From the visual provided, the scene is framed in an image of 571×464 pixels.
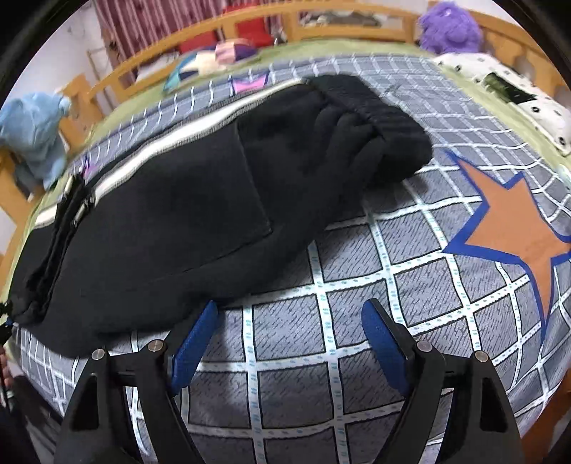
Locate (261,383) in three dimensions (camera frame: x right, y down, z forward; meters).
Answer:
(-0.015, 0.072, 0.097)

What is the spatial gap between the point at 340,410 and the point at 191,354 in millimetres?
75

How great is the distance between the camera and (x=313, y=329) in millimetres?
111

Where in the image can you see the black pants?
(186, 199)

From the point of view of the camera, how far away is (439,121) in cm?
21.1

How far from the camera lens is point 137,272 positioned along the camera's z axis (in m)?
0.120

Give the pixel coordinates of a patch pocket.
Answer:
(249, 178)

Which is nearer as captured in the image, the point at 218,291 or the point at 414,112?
the point at 218,291

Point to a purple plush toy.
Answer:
(449, 28)

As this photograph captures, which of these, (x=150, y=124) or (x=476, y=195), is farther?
(x=150, y=124)

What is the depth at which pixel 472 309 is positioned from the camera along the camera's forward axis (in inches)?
3.72

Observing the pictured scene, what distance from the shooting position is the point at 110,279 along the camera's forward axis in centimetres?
11.8

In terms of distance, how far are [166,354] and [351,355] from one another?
86mm

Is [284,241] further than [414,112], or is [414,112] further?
[414,112]

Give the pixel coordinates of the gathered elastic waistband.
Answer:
(378,121)

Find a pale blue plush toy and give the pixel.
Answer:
[36,131]

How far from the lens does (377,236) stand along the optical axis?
135mm

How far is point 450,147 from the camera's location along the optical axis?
17.8 centimetres

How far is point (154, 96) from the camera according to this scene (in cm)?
62.0

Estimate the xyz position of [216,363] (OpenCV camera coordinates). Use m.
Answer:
(-0.041, 0.067, 0.106)

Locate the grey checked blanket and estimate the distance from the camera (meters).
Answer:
[357, 292], 0.118 meters

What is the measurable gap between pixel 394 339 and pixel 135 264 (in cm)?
15.3

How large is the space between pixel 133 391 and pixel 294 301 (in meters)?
0.131
